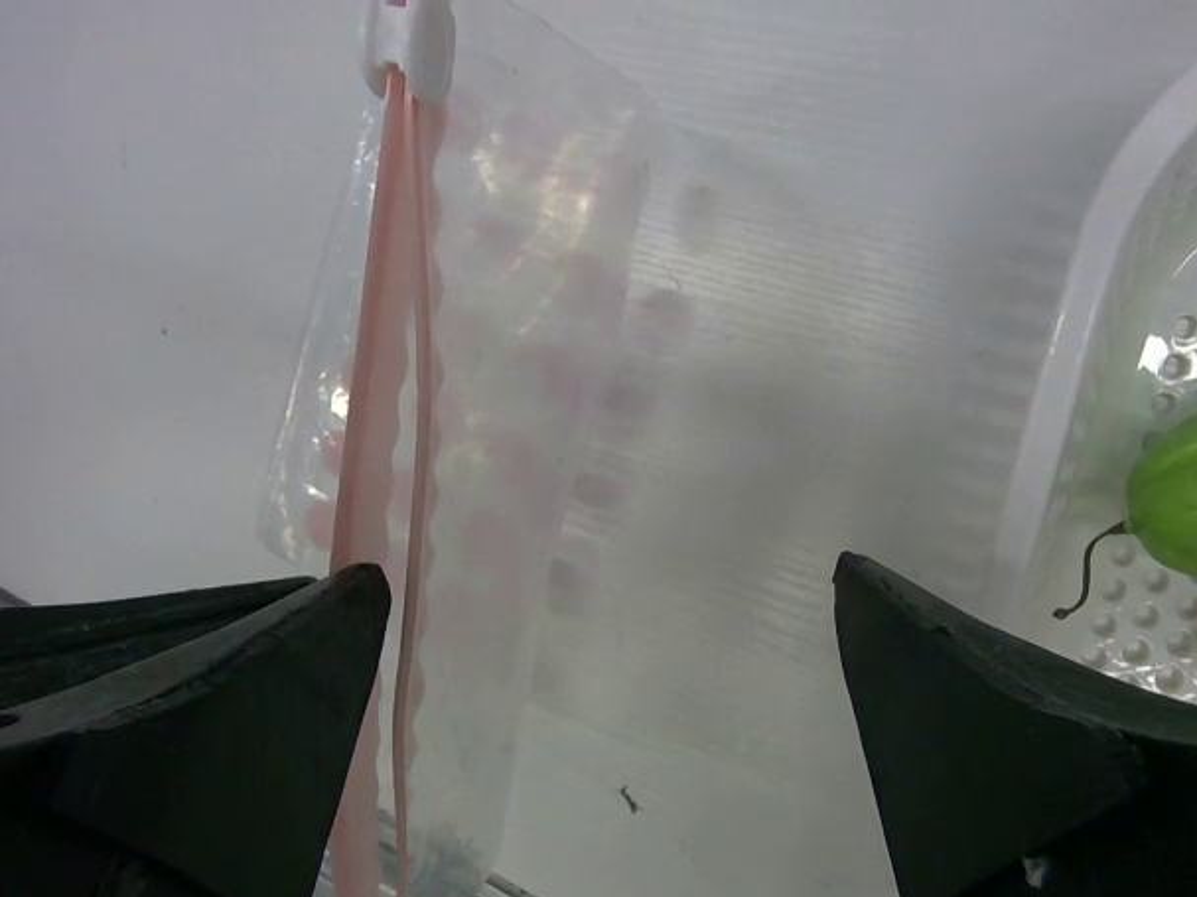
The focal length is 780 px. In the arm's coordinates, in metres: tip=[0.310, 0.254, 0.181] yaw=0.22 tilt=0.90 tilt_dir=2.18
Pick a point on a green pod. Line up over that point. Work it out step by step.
Green pod: pixel (1194, 491)
Where the gripper would land: (802, 504)
Offset right in the image ≈ 0.113 m
Offset up in the image ≈ 0.011 m
Image right, in the arm's axes = (cos(yaw), sin(yaw)) = (cos(0.22), sin(0.22)) = (0.976, 0.218)
Image up, in the arm's axes = (-sin(yaw), cos(yaw)) = (-0.218, 0.976)
Move = offset right * image right + offset up * image up = 0.113 * (0.976, 0.218) + 0.011 * (-0.218, 0.976) = (0.108, 0.035) m
Target = tip + move = (0.310, 0.254) + (0.108, 0.035) = (0.418, 0.289) m
Length of the move = sqrt(0.108^2 + 0.035^2) = 0.114 m
Lined up before moving (within 0.02 m)? 0.114 >= 0.02, so no
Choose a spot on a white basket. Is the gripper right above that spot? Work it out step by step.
White basket: pixel (1158, 326)
Where the gripper would land: (802, 504)
Offset right in the image ≈ 0.109 m
Offset up in the image ≈ 0.057 m
Image right, in the arm's axes = (cos(yaw), sin(yaw)) = (cos(0.22), sin(0.22)) = (0.976, 0.218)
Image up, in the arm's axes = (-sin(yaw), cos(yaw)) = (-0.218, 0.976)
Move = offset right * image right + offset up * image up = 0.109 * (0.976, 0.218) + 0.057 * (-0.218, 0.976) = (0.094, 0.079) m
Target = tip + move = (0.310, 0.254) + (0.094, 0.079) = (0.404, 0.333) m
Length of the move = sqrt(0.094^2 + 0.079^2) = 0.123 m
Lined up (within 0.02 m)? 0.123 >= 0.02, so no
